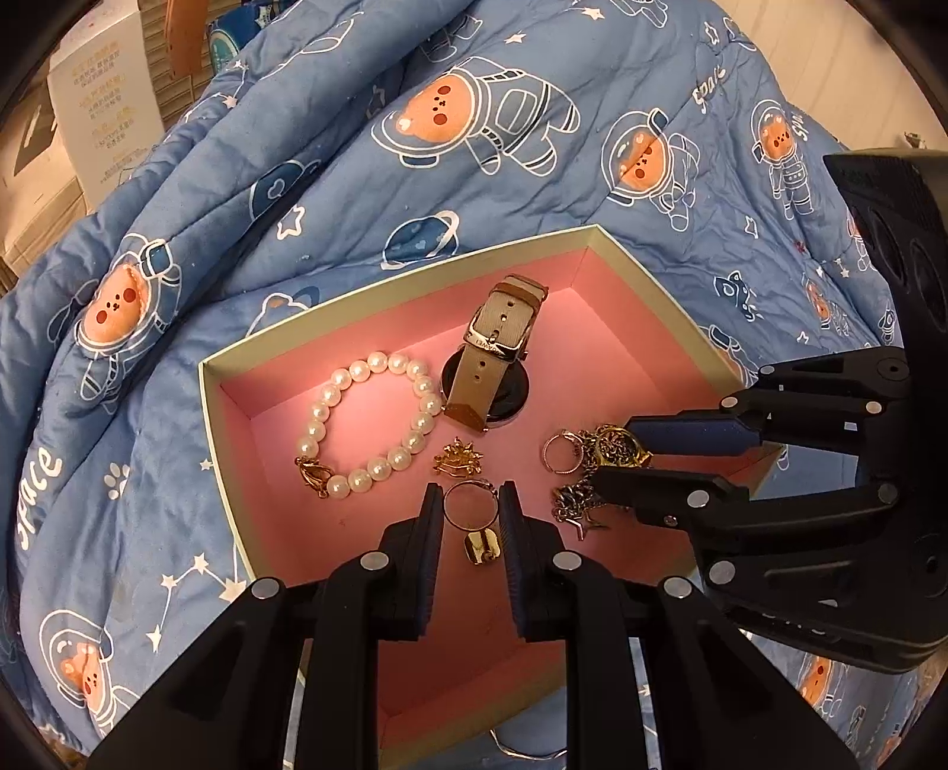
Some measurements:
Prompt: Which half of a mirrored copy of this photo contains the part of the box near (617, 351), left or right?
A) right B) left
Response: B)

Prompt: For someone facing the lens head-on, which arm, left or right, could reach the box near (617, 351) without crossing their body?
A) right B) left
Response: B)

